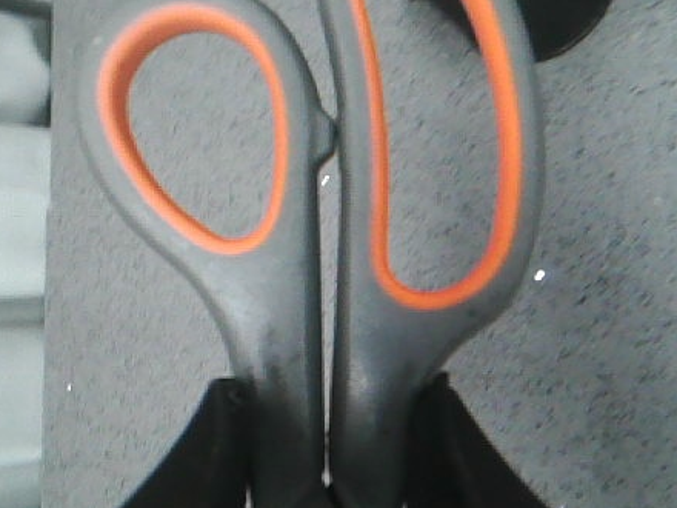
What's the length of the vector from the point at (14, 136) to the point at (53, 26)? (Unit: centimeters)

9.5cm

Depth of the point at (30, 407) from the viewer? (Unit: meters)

0.532m

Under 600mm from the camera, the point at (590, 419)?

yes

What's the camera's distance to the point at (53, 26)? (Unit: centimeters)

57.8cm

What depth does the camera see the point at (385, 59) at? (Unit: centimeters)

42.1cm

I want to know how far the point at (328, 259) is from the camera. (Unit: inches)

11.6in

